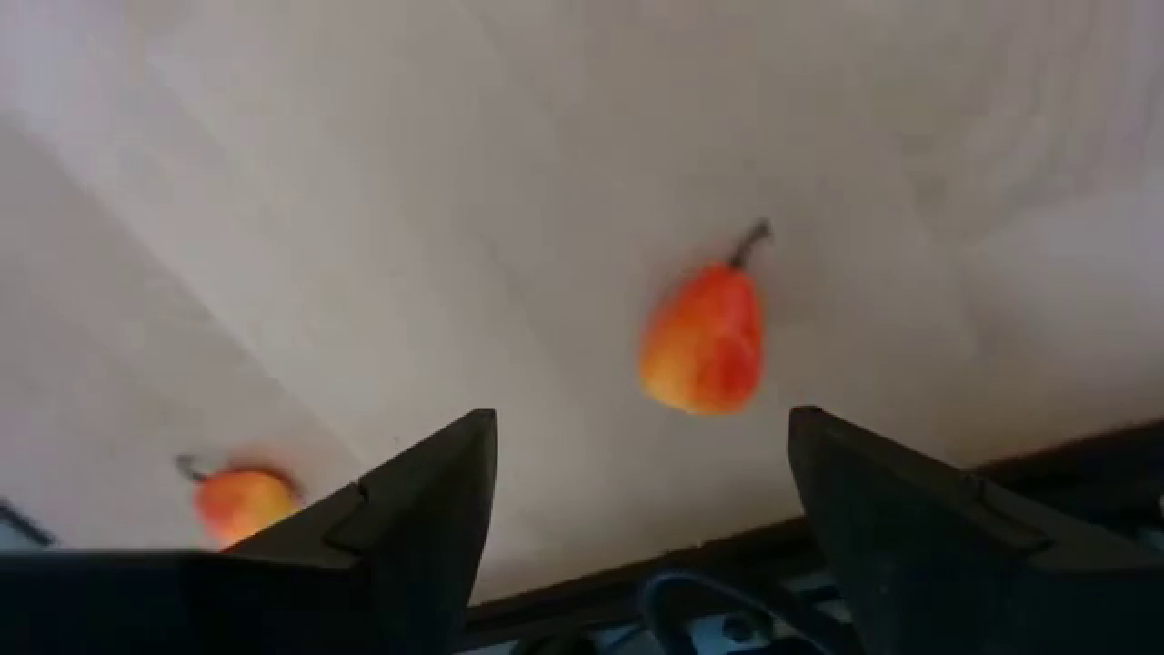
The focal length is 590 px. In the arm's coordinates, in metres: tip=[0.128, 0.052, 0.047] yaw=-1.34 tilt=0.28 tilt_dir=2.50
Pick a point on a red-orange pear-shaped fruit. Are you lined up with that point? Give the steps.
Red-orange pear-shaped fruit: pixel (701, 364)
Going straight down, the gripper lands at: (659, 345)
Gap right in the image ≈ 0.010 m
Gap up in the image ≈ -0.001 m
Image right, in the arm's axes = (cos(yaw), sin(yaw)) = (cos(-1.34), sin(-1.34)) = (0.229, -0.973)
Image up, in the arm's axes = (-sin(yaw), cos(yaw)) = (0.973, 0.229)
Move = gap right × image right + gap up × image up = 0.010 × (0.229, -0.973) + (-0.001) × (0.973, 0.229) = (0.001, -0.010) m
New position = tip + move = (0.128, 0.052) + (0.001, -0.010) = (0.129, 0.042) m
Length of the move = √(0.001² + (-0.010)²) = 0.010 m
Lined up (within 0.02 m)? 0.010 < 0.02, so yes
